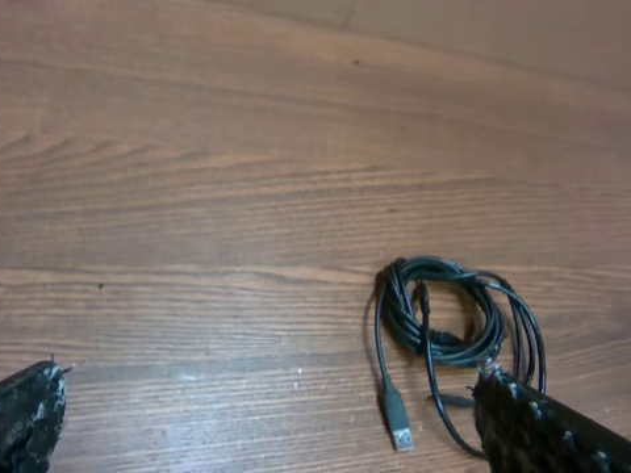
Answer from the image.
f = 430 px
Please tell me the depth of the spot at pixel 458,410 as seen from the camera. ~33.9 centimeters
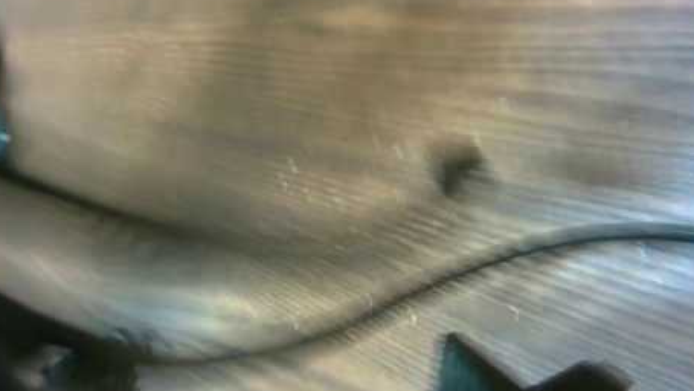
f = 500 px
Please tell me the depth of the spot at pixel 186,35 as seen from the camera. ~33.9 centimeters
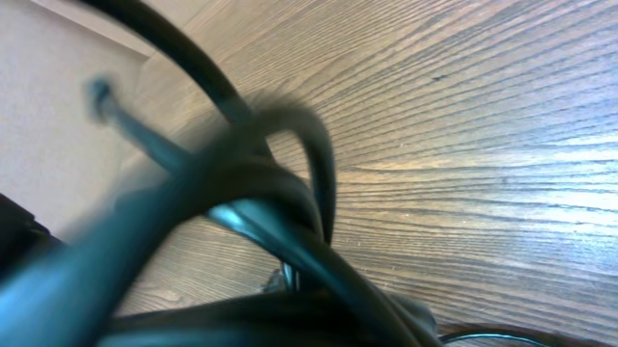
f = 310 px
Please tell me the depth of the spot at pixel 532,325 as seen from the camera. ~17.3 centimeters
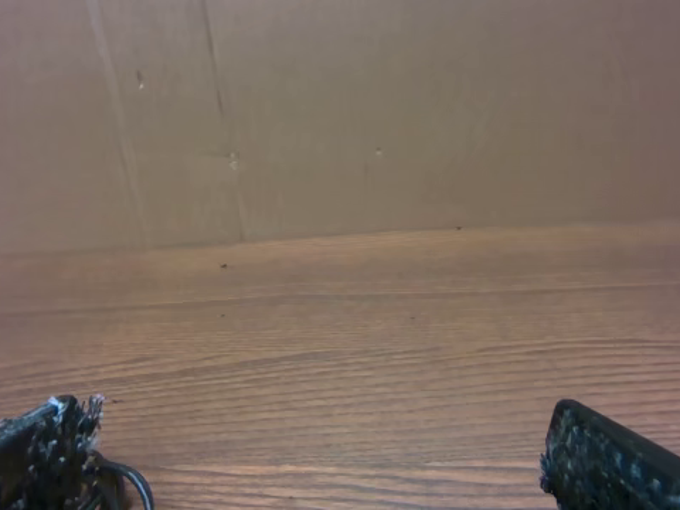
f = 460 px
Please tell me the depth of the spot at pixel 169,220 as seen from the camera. ~64.5 centimeters
